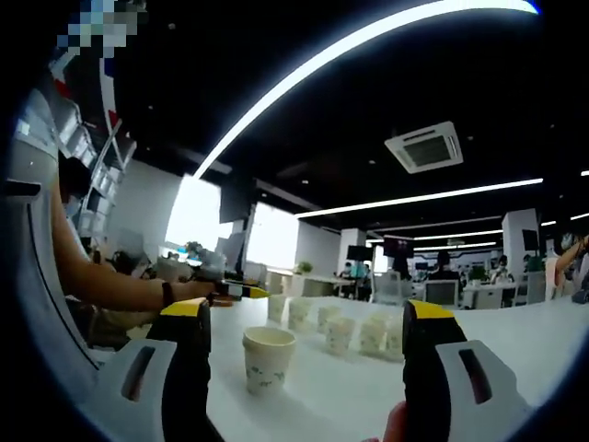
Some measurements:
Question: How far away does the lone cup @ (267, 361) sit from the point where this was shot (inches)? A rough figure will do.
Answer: 7 in

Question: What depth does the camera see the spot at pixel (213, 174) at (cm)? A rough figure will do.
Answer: 462 cm

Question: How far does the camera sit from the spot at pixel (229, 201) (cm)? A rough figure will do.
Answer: 124 cm

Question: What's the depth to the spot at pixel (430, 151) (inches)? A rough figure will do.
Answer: 81 in

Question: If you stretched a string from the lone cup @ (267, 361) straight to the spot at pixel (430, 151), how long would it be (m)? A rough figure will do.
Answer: 2.71 m

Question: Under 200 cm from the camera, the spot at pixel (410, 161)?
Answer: no

